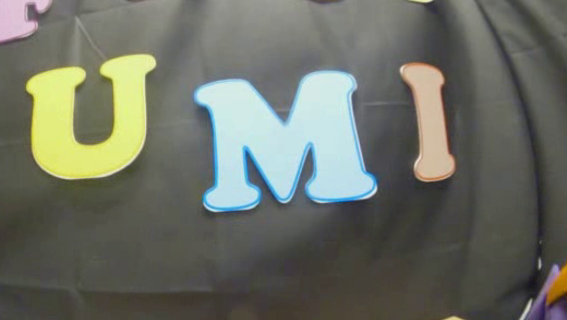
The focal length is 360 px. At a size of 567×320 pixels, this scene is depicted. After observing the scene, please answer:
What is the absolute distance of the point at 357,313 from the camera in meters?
0.773

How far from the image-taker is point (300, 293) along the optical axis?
74.2 centimetres

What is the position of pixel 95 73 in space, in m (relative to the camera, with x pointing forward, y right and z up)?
(0.826, -0.490, 0.281)

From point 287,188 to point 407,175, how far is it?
325 mm

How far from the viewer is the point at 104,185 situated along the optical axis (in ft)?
2.393

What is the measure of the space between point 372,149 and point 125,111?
0.617 meters

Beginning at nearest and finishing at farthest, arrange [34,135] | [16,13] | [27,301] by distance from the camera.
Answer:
[27,301] < [34,135] < [16,13]

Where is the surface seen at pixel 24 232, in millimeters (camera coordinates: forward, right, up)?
(661, -620, -203)

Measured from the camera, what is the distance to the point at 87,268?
0.666 meters

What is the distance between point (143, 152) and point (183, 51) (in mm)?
336

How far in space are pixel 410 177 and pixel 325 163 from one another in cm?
24.4

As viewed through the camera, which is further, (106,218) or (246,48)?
(246,48)

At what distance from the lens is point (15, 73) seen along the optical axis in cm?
79.8

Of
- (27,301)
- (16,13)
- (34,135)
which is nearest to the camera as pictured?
(27,301)

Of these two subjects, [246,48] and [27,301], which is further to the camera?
[246,48]

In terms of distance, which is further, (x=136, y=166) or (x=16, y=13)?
(x=16, y=13)

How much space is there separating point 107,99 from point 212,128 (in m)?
0.296

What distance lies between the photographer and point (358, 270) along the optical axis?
78.5 cm

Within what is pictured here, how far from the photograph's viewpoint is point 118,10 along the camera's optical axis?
91.2 cm

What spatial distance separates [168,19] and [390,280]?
3.233 ft

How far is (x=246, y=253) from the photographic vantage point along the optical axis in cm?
73.5

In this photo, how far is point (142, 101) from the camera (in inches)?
31.85

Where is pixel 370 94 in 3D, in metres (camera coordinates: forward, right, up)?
(0.881, 0.237, 0.186)
